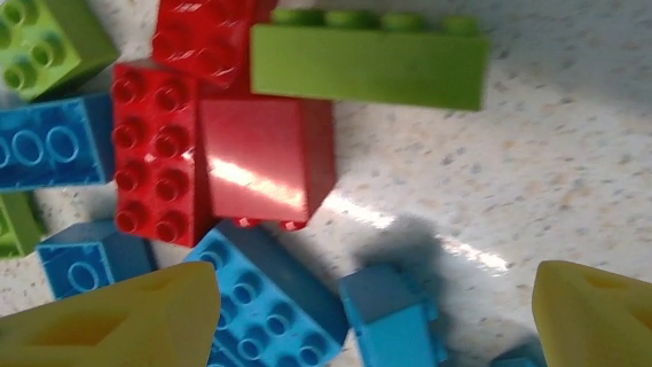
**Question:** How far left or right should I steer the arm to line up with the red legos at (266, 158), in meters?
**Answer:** Left by 0.032 meters

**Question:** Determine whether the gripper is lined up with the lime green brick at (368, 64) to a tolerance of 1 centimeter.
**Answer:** No

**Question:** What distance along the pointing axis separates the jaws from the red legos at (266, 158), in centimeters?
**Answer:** 4.6 centimeters

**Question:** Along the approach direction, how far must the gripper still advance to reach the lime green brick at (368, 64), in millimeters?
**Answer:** 45 millimeters

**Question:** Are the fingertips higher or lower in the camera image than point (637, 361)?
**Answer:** Higher

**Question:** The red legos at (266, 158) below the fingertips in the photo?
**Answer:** No

